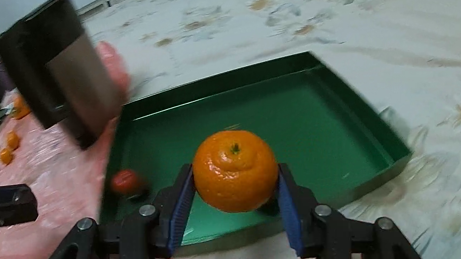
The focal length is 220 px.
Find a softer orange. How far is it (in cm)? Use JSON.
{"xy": [236, 169], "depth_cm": 9.5}
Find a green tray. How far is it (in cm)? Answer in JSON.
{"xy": [338, 149], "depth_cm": 21.2}
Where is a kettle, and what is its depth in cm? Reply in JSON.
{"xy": [50, 58], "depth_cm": 21.2}
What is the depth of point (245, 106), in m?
0.290
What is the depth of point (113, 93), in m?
0.339
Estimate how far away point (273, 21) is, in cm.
47.2
